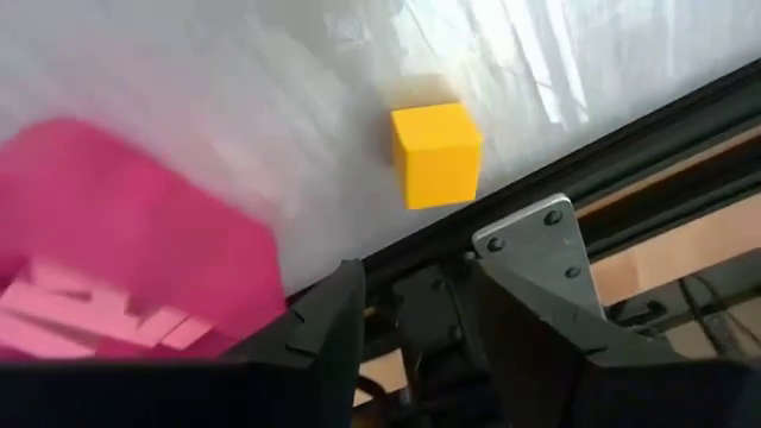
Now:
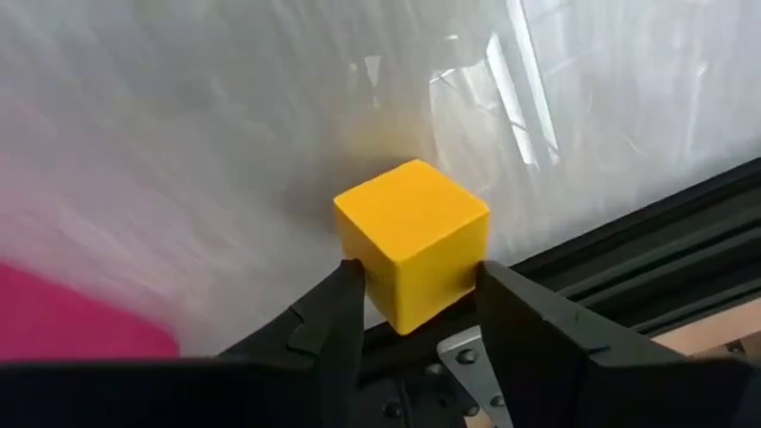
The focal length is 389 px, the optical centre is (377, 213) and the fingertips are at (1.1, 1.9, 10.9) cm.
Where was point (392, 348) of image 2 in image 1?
[440, 241]
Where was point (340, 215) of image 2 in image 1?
[391, 123]
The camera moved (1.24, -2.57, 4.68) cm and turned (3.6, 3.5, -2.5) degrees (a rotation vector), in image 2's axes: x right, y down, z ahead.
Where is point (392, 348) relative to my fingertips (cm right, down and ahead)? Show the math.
In image 1: (440, 241)
Lens distortion: small
Without the rotation = (440, 241) rotated by (-3.6, -3.5, 2.5) degrees = (414, 268)
Parallax in y = 268 - 348 = -80 px
Pixels from centre = 268 - 213 = 55 px
Depth = (focal length · move down - pixels from centre · move ahead) / parallax = (389 · (-2.57) - 55 · 4.68) / (-80) = (-999.73 - 257.4) / (-80) = -1257.13 / (-80) = 15.7 cm
Right of the camera = (x - centre x) · depth / focal length = (392 - 377) · 15.7 / 389 = 0.6 cm
Down from the camera = (y - centre y) · depth / focal length = (348 - 213) · 15.7 / 389 = 5.4 cm
Offset = (right, down, depth) - fingertips = (0.6, 5.4, 15.7) - (1.1, 1.9, 10.9) = (-0.5, 3.5, 4.8) cm
Between the fingers? no
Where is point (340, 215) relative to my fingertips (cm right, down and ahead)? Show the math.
In image 1: (391, 123)
Lens distortion: small
Without the rotation = (391, 123) rotated by (-3.6, -3.5, 2.5) degrees = (371, 149)
Parallax in y = 149 - 215 = -66 px
Pixels from centre = 149 - 213 = -64 px
Depth = (focal length · move down - pixels from centre · move ahead) / parallax = (389 · (-2.57) - (-64) · 4.68) / (-66) = (-999.73 - (-299.52)) / (-66) = -700.21 / (-66) = 10.6 cm
Right of the camera = (x - centre x) · depth / focal length = (340 - 377) · 10.6 / 389 = -1.0 cm
Down from the camera = (y - centre y) · depth / focal length = (215 - 213) · 10.6 / 389 = 0.1 cm
Offset = (right, down, depth) - fingertips = (-1.0, 0.1, 10.6) - (1.1, 1.9, 10.9) = (-2.1, -1.8, -0.3) cm
Between the fingers? maybe
